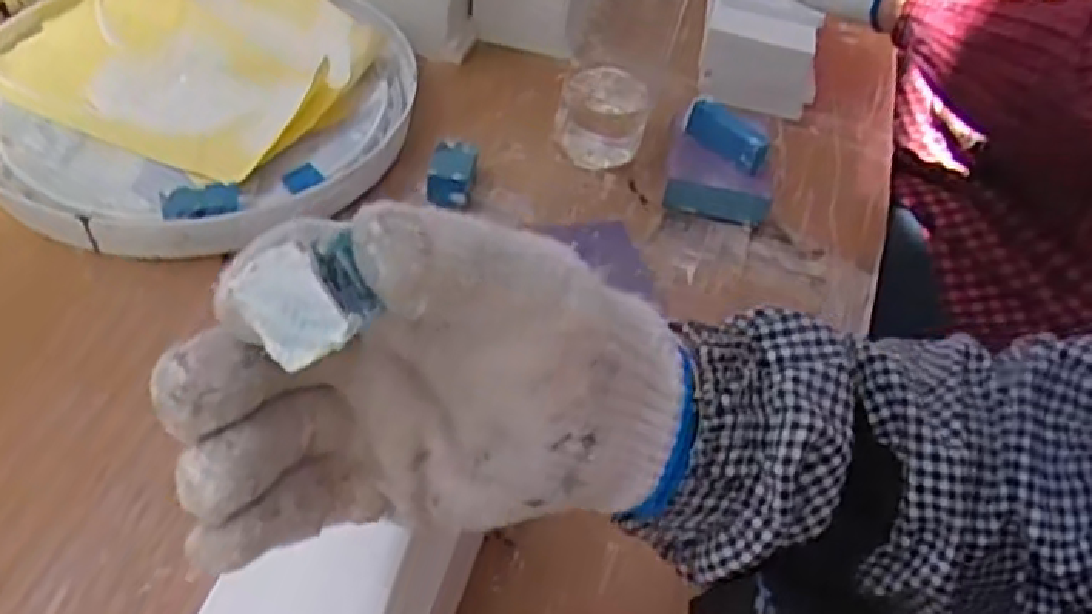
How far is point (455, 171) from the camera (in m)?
0.624
